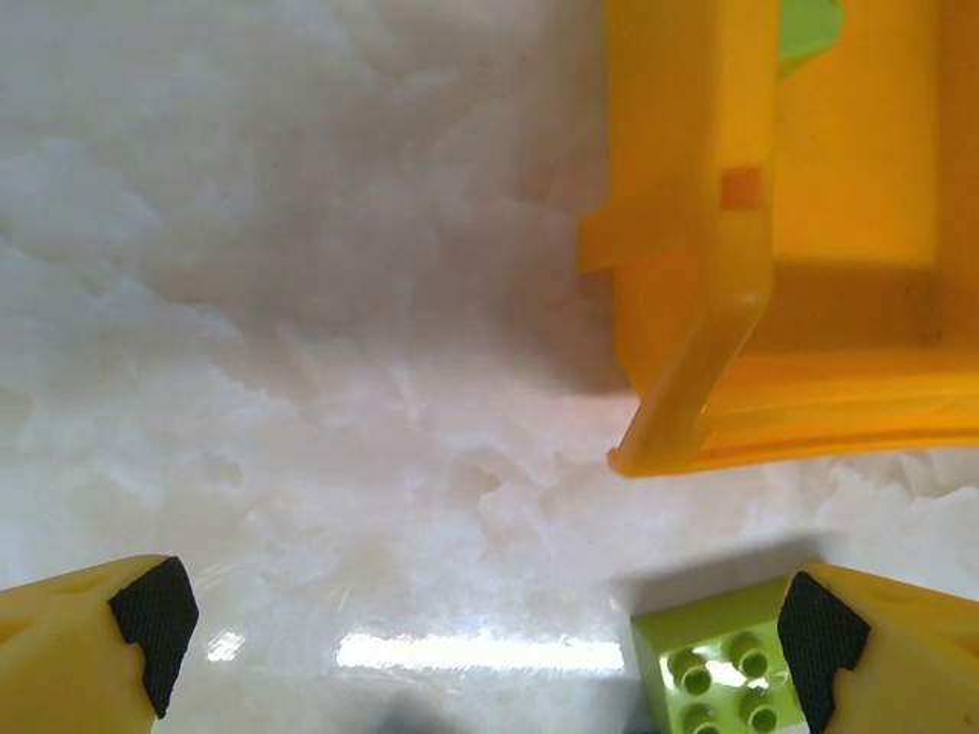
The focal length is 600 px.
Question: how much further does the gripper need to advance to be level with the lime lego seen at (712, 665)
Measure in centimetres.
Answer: 3.9 cm

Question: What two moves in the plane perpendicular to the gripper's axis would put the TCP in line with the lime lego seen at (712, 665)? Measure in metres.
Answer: Right: 0.060 m and down: 0.067 m

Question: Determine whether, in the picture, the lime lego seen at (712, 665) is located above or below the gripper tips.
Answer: Below

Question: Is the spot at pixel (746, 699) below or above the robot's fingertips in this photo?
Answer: Below

